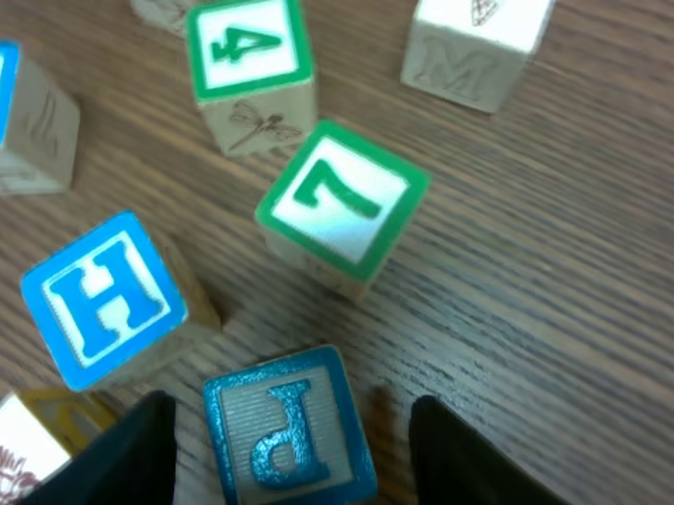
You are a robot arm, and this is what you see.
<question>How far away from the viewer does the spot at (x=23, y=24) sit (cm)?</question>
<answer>Approximately 15.1 cm.</answer>
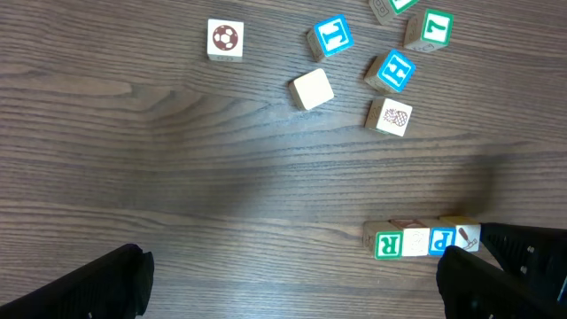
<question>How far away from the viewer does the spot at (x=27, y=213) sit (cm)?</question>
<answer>Approximately 27.2 cm.</answer>
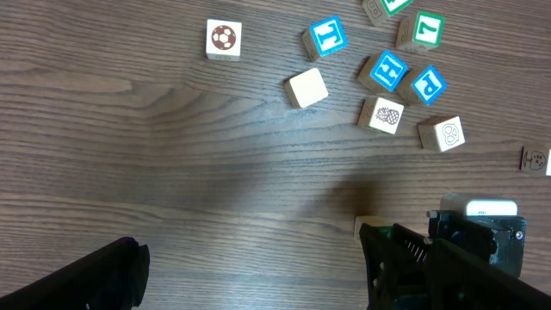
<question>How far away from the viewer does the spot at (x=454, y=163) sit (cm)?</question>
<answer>Approximately 33.1 cm.</answer>
